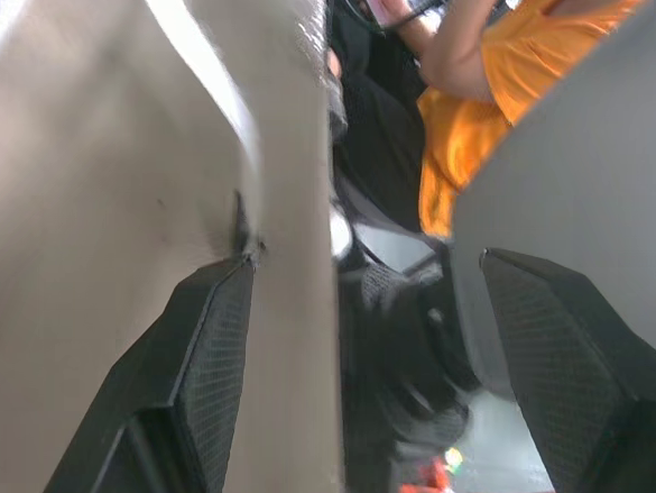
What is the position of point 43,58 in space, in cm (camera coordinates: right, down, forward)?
(-7.3, -4.8, 11.3)

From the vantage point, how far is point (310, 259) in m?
0.142

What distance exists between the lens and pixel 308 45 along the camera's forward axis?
0.211 metres

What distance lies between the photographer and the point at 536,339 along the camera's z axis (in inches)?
3.09

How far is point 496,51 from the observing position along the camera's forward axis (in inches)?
30.91

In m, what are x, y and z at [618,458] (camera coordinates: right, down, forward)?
(0.041, 0.030, 0.060)

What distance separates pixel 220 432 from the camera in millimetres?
74

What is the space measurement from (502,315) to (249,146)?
0.098 metres

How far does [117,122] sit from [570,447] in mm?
126

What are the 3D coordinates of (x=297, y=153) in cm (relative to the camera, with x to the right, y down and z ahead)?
(-1.1, -3.5, 16.6)

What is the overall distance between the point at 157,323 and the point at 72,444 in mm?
20

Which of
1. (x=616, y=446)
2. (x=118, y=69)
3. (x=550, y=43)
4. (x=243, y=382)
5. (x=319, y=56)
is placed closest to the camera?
(x=616, y=446)

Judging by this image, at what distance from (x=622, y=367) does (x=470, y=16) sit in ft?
2.802

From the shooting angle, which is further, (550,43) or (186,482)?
(550,43)

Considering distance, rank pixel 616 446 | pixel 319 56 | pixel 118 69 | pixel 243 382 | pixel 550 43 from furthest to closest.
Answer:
1. pixel 550 43
2. pixel 319 56
3. pixel 118 69
4. pixel 243 382
5. pixel 616 446

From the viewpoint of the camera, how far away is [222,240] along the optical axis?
0.126 m

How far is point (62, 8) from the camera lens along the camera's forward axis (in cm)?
12.4

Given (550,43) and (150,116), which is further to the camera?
(550,43)

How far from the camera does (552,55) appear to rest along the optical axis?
74.0 cm

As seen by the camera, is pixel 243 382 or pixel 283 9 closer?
pixel 243 382

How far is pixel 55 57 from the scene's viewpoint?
11.5cm

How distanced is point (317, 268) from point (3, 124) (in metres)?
0.089
